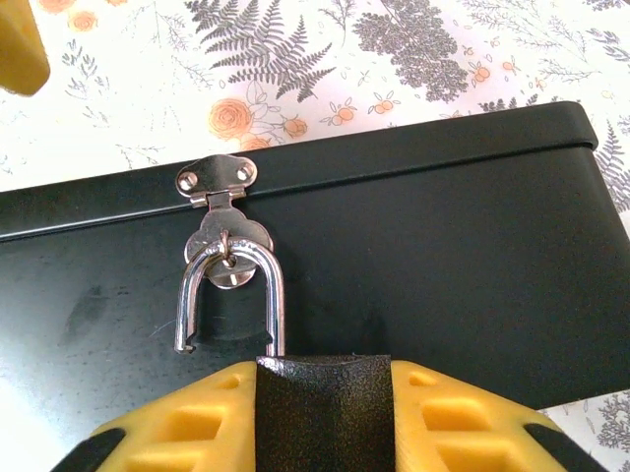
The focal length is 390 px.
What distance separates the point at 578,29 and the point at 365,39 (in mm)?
205

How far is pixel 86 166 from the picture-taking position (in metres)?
0.306

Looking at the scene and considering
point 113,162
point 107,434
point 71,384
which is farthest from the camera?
point 113,162

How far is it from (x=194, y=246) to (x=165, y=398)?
0.040m

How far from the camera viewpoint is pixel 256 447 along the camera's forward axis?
0.076 meters

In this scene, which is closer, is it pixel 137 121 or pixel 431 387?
pixel 431 387

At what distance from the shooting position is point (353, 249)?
0.104m

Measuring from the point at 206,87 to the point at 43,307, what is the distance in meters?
0.277

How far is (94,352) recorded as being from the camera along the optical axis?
0.316ft

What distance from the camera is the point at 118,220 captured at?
0.350 feet

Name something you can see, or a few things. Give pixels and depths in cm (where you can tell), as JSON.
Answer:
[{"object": "metal hasp", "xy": [217, 179], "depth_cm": 10.8}, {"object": "dark padlock", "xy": [323, 413]}, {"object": "black box", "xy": [443, 265]}]

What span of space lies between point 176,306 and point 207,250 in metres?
0.017

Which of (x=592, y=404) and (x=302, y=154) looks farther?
(x=592, y=404)

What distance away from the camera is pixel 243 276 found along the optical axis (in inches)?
3.94

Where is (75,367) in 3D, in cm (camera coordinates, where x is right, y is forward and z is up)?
(-6.1, 9.5, -3.3)

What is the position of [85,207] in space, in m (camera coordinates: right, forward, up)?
(-0.066, 0.108, 0.008)

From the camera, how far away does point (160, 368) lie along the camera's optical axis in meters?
0.095

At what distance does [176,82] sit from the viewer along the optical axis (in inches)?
13.11
